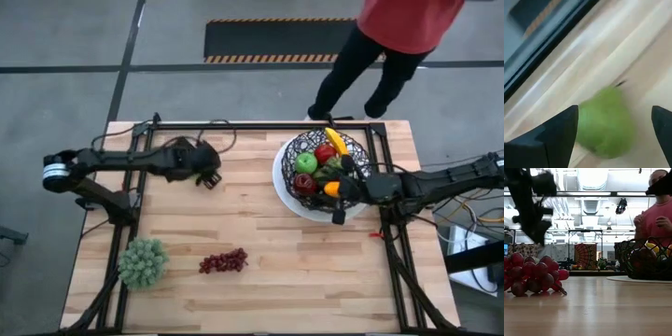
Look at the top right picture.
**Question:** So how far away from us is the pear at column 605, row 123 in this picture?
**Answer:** about 17.2 cm

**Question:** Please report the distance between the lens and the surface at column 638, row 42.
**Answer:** about 23.2 cm

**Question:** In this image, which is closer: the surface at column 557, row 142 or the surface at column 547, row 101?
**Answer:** the surface at column 557, row 142

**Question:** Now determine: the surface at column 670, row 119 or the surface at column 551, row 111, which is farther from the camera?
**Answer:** the surface at column 551, row 111

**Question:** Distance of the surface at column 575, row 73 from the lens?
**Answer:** about 26.5 cm

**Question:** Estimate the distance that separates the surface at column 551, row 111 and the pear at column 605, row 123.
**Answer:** about 12.5 cm

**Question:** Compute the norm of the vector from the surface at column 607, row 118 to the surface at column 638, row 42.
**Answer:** about 13.2 cm

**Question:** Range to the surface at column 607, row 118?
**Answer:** about 17.6 cm

